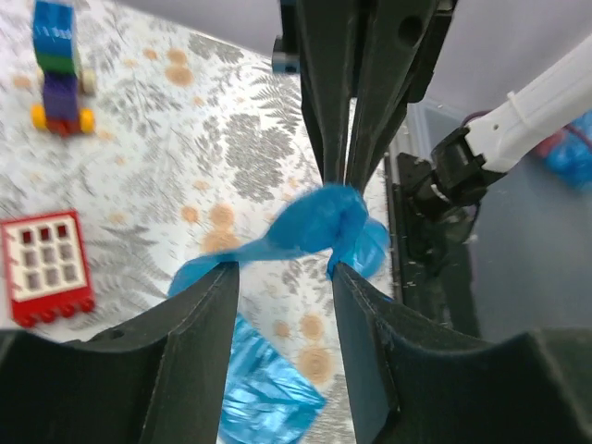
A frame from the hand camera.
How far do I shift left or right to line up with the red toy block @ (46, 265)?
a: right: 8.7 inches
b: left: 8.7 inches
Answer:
b
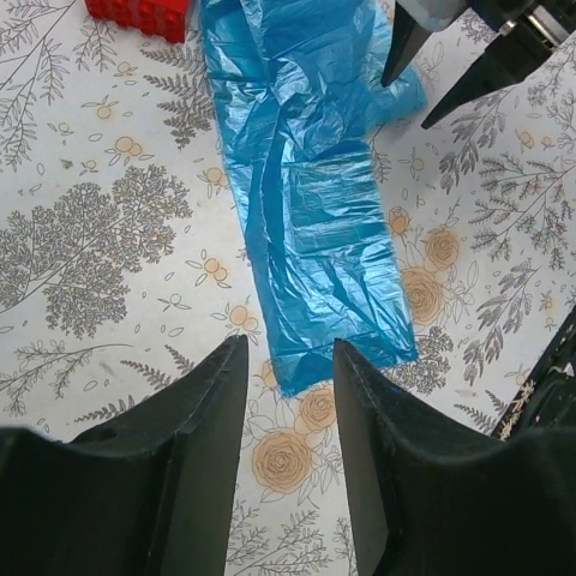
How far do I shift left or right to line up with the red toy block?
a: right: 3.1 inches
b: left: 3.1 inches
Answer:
b
